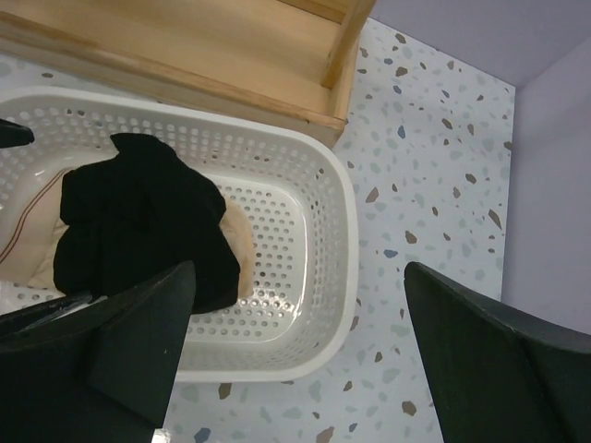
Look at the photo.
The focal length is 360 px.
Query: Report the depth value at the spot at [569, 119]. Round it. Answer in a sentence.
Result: That's 0.49 metres.
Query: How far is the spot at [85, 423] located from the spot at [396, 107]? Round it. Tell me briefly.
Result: Roughly 0.54 metres in a straight line.
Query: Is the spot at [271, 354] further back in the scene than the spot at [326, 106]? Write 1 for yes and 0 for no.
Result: 0
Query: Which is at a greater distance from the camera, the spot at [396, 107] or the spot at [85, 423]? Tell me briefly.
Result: The spot at [396, 107].
